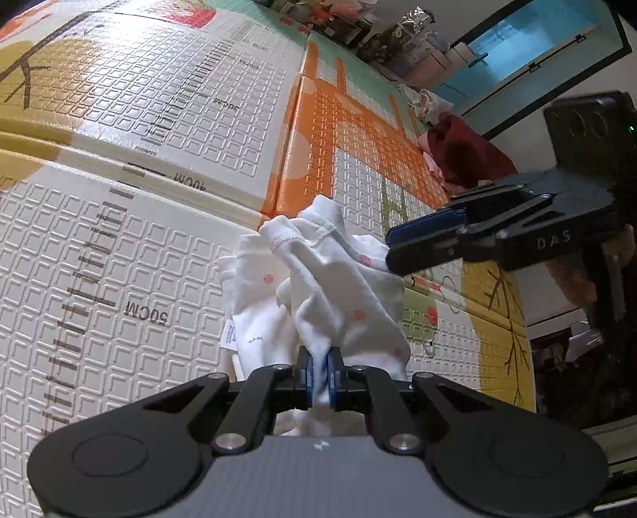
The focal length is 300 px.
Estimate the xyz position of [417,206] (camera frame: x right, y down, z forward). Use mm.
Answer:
(140, -107, 398)

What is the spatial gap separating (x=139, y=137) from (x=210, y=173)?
7.3cm

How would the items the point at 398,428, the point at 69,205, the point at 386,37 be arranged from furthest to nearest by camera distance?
the point at 386,37
the point at 69,205
the point at 398,428

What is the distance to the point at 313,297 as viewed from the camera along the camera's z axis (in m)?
0.146

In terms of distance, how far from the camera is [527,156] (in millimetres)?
1399

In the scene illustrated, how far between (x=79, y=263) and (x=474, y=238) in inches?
9.26

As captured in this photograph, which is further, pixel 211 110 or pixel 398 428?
pixel 211 110

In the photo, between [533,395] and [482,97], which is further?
[482,97]

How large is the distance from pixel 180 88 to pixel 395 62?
2.369 ft

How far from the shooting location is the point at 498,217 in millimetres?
138

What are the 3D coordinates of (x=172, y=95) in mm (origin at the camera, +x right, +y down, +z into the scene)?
(-144, -183, 224)

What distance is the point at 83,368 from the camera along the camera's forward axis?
0.126m

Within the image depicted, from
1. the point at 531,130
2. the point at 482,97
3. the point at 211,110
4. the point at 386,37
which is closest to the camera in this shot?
the point at 211,110

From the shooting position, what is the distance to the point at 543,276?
143.9 cm

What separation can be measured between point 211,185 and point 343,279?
0.139 meters

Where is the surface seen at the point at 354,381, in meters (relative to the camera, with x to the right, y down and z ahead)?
(0.013, 0.037, 0.107)

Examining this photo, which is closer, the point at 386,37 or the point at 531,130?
the point at 386,37

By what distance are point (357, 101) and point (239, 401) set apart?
527mm

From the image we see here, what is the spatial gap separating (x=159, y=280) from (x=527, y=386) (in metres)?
0.622

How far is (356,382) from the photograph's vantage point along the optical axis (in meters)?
0.105

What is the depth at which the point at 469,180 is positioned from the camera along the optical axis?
47.2 cm

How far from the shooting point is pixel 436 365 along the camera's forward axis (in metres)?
0.300

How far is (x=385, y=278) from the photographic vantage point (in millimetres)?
178
